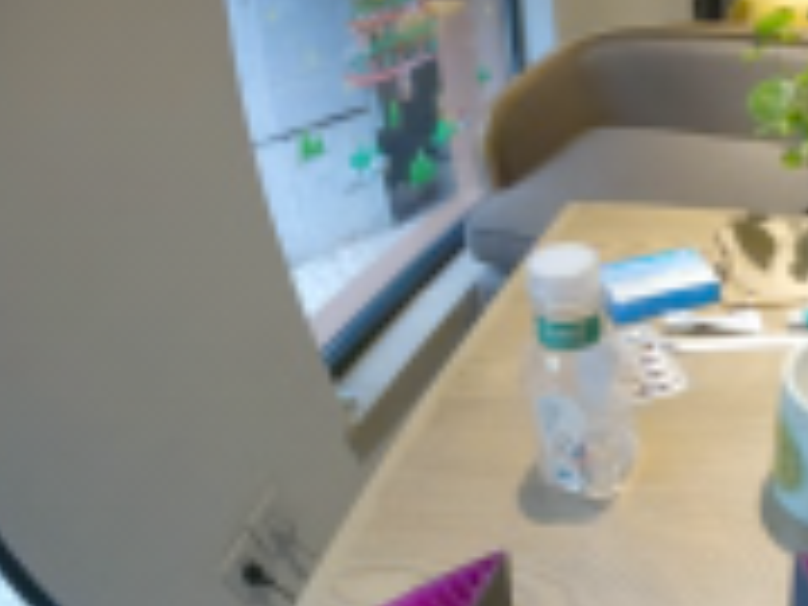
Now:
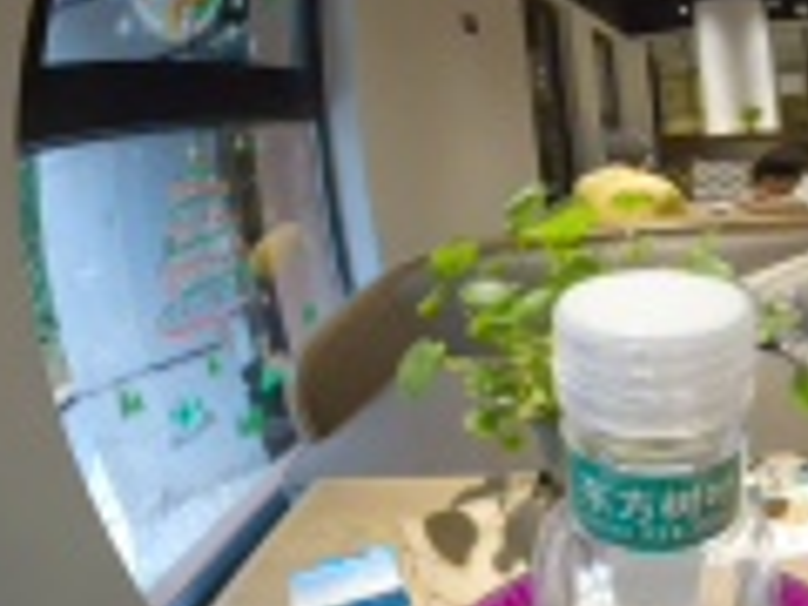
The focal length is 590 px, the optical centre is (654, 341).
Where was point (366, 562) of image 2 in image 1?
[677, 260]
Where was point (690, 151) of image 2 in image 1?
out of view
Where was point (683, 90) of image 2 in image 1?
out of view
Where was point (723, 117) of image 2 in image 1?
out of view
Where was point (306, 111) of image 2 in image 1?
out of view
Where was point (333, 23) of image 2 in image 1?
out of view
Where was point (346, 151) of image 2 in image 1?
out of view
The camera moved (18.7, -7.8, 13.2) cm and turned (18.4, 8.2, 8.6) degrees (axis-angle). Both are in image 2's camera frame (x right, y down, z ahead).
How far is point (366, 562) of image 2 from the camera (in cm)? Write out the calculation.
In image 1: (677, 260)
Lens distortion: too large to triangulate
Depth by eye: about 43.5 cm
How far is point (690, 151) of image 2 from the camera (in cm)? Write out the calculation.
In image 1: out of view, so can't triangulate
Depth by eye: about 439.5 cm
